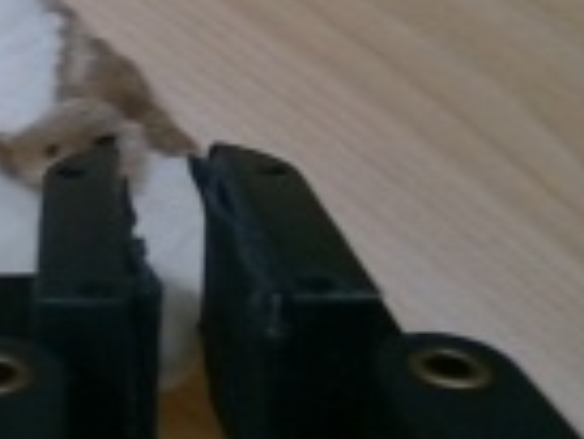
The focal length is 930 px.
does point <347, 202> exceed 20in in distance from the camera nope
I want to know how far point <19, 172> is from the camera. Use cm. Maybe 17.0cm.
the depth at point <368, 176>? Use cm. Depth: 18.6cm.
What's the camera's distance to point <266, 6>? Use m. Roughly 0.204m from the viewpoint.
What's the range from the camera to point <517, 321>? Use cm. It's 17.6cm away.
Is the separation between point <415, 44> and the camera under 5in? nope
